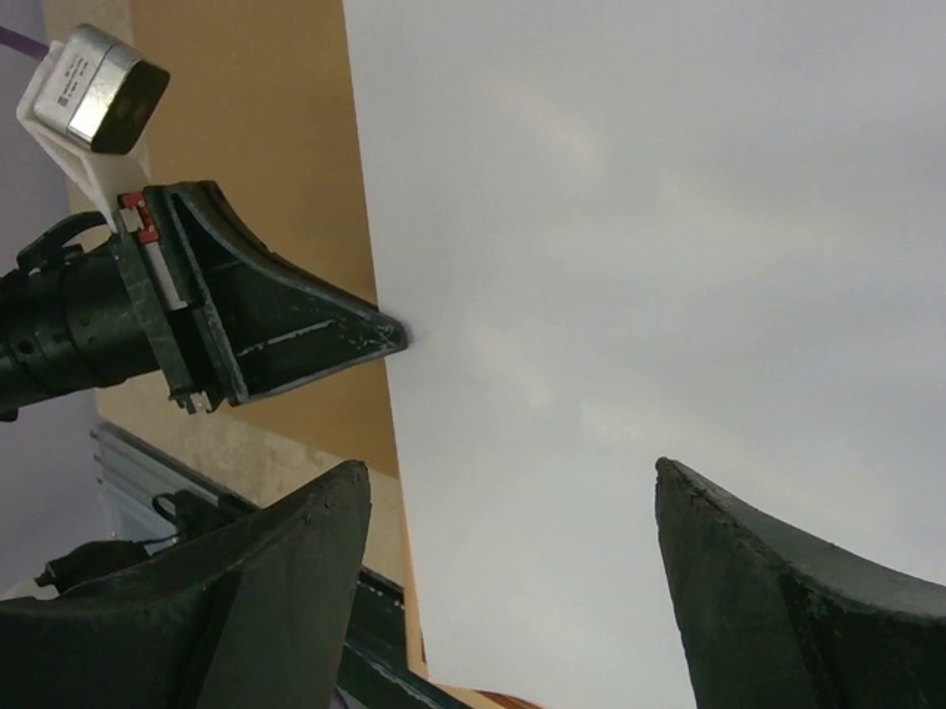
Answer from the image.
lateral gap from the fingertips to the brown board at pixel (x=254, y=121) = Left by 7.1 inches
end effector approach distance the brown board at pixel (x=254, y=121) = 13.6 inches
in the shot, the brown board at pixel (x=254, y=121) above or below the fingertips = Above
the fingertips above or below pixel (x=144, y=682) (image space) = Above
